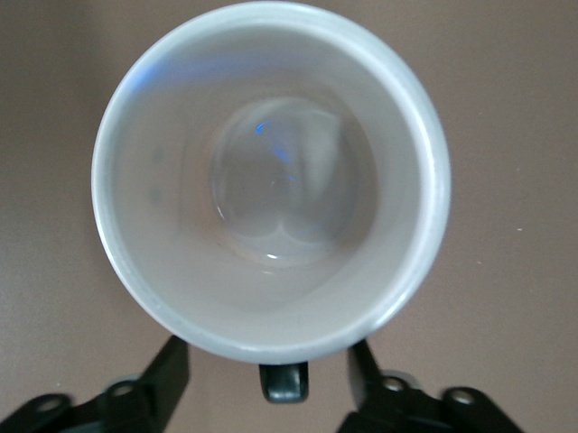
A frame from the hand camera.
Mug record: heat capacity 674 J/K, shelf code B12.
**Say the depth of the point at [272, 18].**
0.091 meters, roughly.

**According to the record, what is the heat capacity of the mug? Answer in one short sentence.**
The mug's heat capacity is 674 J/K.

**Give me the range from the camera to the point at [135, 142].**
0.105 meters from the camera.

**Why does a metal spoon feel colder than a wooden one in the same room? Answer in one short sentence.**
Metal conducts heat away from your hand faster than wood does.

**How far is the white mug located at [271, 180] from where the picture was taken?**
Roughly 0.176 meters from the viewpoint.

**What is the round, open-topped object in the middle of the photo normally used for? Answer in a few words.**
Holding drinks

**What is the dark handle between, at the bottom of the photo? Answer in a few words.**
The two black gripper fingers

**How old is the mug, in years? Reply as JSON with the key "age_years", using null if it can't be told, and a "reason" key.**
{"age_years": null, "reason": "The mug's age can't be told from the photo."}

